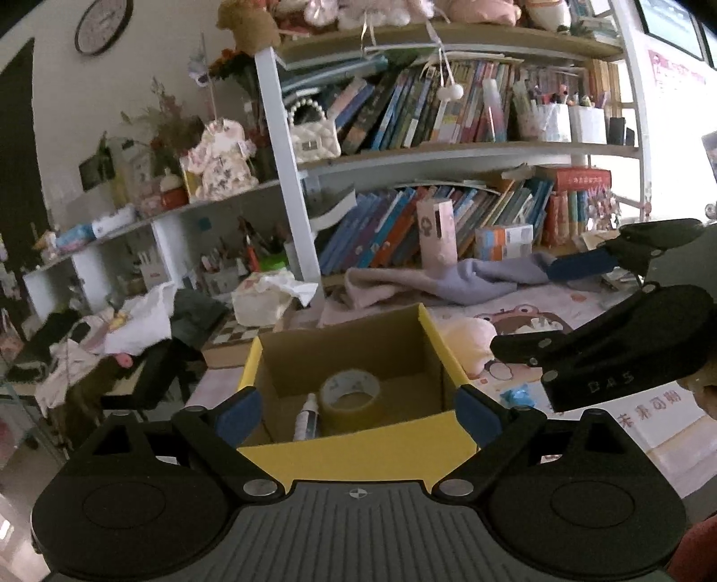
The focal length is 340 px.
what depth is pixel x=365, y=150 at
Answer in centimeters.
roughly 72.7 centimeters
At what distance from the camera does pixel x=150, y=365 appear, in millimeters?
roughly 622 millimeters
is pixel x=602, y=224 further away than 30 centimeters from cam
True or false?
true
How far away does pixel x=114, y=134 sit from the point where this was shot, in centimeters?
roughly 83.6 centimeters
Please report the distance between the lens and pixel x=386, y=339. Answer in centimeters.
roughly 47.7 centimeters
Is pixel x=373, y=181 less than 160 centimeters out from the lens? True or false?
true
